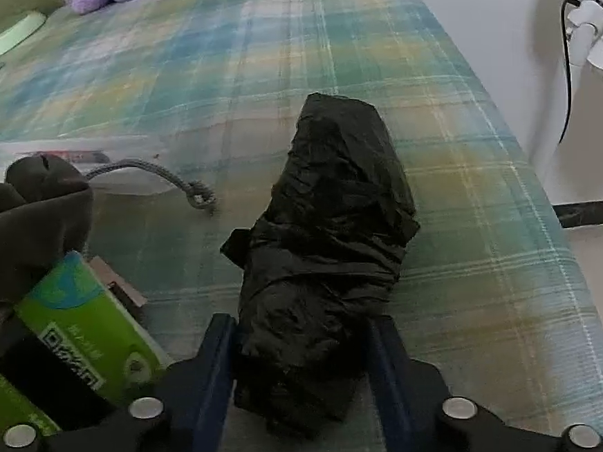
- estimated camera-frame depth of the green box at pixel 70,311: 109 mm
